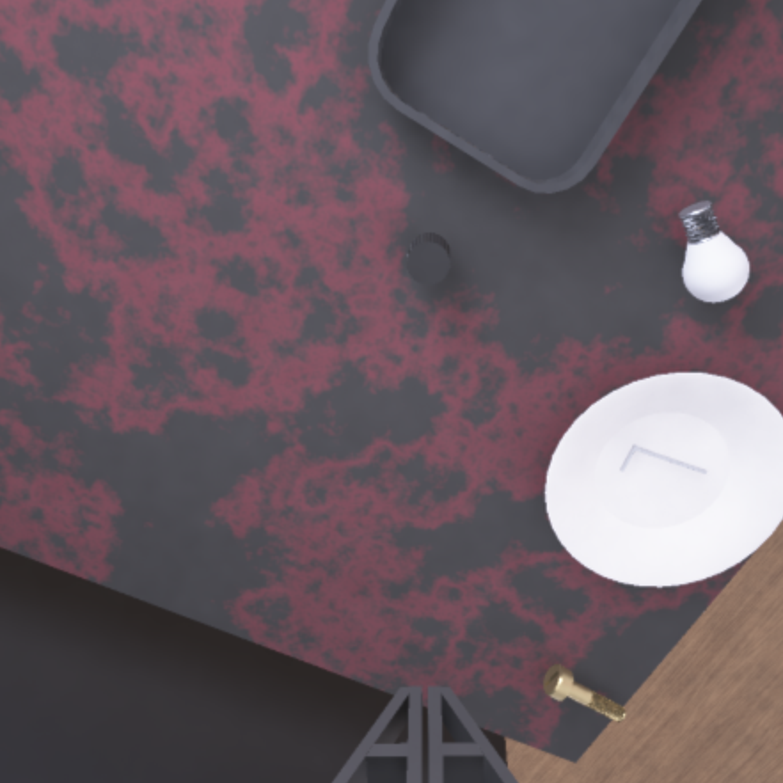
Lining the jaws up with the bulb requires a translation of fifteen centimetres to the right and two centimetres up.
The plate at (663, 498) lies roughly thirty-five centimetres from the fingertips.
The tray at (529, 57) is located thirty-one centimetres from the end effector's fingertips.
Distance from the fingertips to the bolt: forty-one centimetres.
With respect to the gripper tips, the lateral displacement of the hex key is fifteen centimetres to the right.
